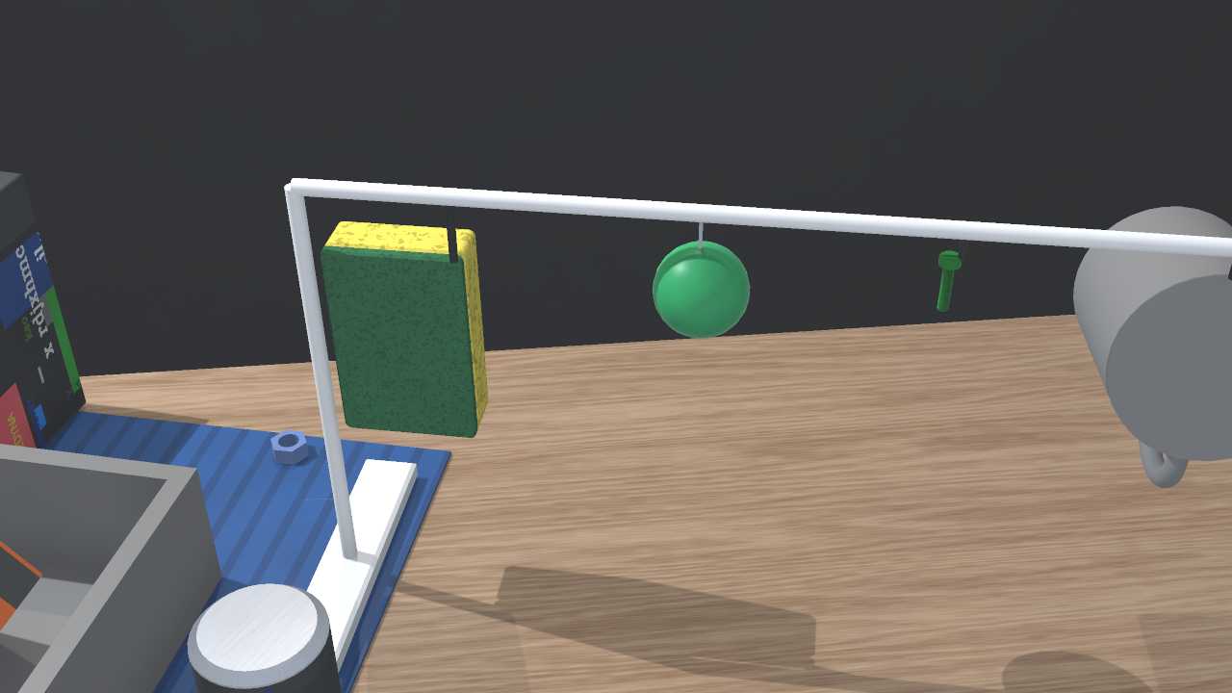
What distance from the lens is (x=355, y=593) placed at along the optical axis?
705mm

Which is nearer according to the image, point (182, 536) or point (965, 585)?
point (182, 536)

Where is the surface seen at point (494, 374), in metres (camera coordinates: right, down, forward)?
(-0.079, 0.018, 0.886)

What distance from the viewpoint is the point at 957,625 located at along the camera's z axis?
70.5 cm

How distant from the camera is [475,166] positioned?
111.1 centimetres

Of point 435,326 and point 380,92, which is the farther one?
point 380,92

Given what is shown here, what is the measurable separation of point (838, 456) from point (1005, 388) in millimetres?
133

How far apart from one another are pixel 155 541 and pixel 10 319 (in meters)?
0.202

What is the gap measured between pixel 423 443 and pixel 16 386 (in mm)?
234

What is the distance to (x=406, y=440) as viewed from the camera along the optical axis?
0.831 metres

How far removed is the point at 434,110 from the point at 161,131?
0.695 ft

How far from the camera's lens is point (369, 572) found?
719 millimetres

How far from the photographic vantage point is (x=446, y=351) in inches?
25.29

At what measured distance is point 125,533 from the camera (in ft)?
2.333

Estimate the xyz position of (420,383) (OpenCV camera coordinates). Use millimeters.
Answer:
(-94, 18, 655)

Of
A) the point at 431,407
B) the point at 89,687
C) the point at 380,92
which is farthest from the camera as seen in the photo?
the point at 380,92

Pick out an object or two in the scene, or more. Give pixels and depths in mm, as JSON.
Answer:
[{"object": "mug", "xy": [1164, 341], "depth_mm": 580}, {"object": "ball", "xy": [701, 290], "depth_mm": 583}]

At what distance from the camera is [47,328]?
2.654ft
